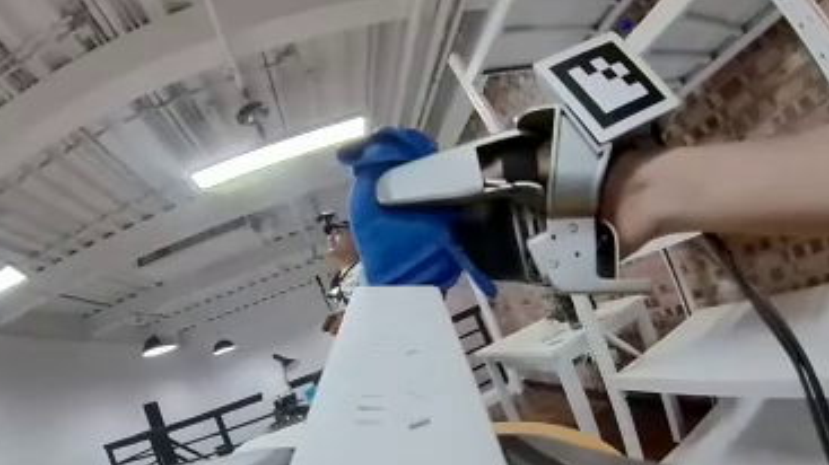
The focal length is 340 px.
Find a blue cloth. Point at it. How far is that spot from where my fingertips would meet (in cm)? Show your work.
Where the fingertips would meet: pixel (406, 435), depth ~ 11.0 cm
Blue cloth: pixel (403, 244), depth ~ 21.3 cm
Ahead = object depth - fingertip depth = 21.3 - 11.0 = 10.3 cm
Right of the fingertips ~ 0.5 cm
Down from the fingertips ~ -7.5 cm
Total distance = sqrt(ahead**2 + right**2 + down**2) = sqrt(10.3**2 + 0.5**2 + (-7.5)**2) = 12.8 cm
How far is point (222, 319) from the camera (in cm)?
449.6
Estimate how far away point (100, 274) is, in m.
2.809
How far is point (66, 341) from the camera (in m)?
3.401
